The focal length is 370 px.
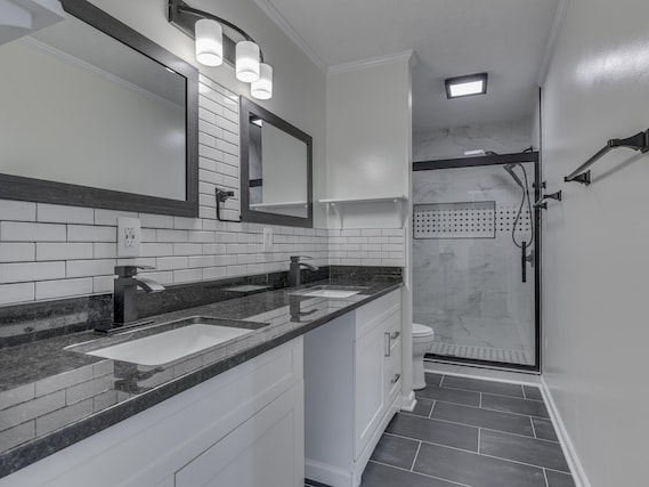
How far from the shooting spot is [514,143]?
3.93 metres

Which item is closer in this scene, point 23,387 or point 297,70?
point 23,387

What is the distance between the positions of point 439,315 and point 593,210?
249 centimetres

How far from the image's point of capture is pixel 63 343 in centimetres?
99

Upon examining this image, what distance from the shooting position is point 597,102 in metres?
1.41

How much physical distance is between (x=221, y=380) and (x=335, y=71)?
2524 mm

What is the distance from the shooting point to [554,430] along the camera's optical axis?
2.19 meters

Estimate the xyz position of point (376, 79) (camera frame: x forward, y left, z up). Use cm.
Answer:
(267, -38, 118)

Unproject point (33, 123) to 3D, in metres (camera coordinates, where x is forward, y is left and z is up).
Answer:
(1.03, 0.80, 0.33)

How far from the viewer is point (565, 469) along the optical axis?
5.99ft

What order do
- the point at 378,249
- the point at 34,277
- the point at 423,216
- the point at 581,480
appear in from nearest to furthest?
1. the point at 34,277
2. the point at 581,480
3. the point at 378,249
4. the point at 423,216

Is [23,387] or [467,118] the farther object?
[467,118]

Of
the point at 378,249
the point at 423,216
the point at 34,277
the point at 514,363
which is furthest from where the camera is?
the point at 423,216

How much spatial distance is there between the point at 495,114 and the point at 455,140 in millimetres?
506

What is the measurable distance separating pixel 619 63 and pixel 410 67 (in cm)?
163

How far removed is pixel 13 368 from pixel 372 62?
263 cm

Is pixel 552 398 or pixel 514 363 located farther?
pixel 514 363

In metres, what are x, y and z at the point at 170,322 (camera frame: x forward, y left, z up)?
(1.27, 0.52, -0.27)

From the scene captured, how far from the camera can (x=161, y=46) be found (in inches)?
56.3

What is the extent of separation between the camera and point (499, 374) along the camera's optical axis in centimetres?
309

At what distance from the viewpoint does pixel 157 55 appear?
140 centimetres

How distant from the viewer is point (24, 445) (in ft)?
1.60

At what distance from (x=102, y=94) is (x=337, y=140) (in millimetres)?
1790
